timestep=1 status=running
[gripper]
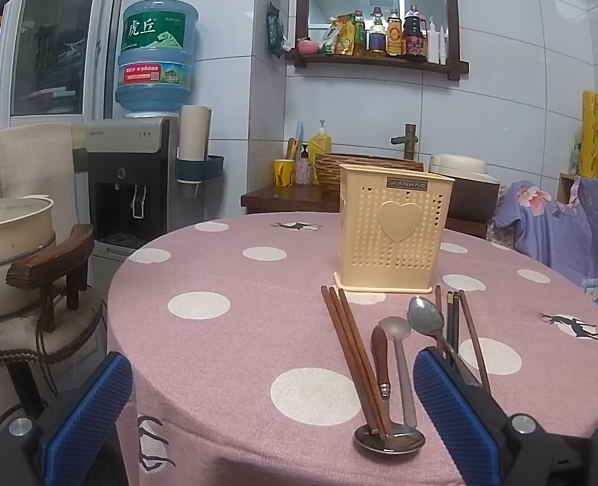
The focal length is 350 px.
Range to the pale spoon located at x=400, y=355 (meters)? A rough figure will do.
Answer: 0.31
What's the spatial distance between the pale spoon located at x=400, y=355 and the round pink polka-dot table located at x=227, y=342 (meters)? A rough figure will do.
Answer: 0.16
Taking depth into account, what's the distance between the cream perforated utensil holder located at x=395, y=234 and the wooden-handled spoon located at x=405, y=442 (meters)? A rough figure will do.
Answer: 0.28
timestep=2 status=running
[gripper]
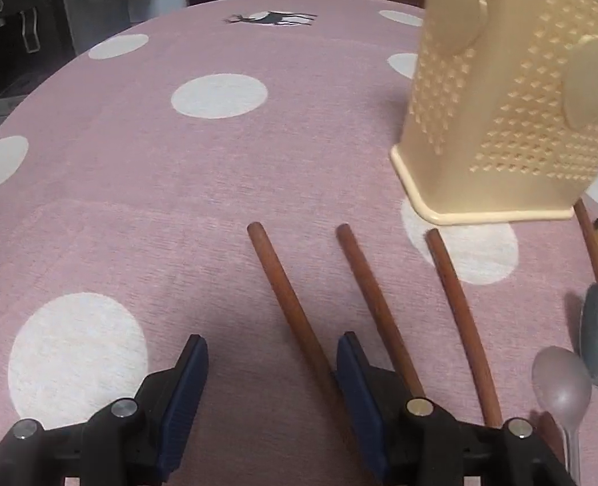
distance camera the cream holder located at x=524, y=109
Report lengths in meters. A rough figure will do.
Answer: 0.12
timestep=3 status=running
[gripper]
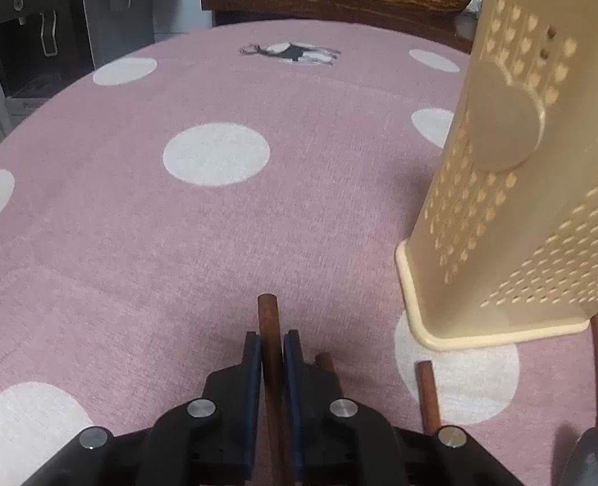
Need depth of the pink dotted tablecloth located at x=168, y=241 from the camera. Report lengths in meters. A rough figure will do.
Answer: 0.17
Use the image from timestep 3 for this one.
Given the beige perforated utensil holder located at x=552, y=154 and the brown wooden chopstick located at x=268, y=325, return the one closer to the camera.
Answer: beige perforated utensil holder
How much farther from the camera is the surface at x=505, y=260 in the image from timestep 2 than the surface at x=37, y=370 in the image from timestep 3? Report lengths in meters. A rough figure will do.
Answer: 0.04
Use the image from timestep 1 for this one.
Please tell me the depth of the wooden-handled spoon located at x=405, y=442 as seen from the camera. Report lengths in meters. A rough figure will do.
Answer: 0.19
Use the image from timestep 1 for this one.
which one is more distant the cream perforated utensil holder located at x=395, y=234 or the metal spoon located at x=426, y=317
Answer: cream perforated utensil holder
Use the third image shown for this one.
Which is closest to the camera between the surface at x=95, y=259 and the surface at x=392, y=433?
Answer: surface at x=392, y=433
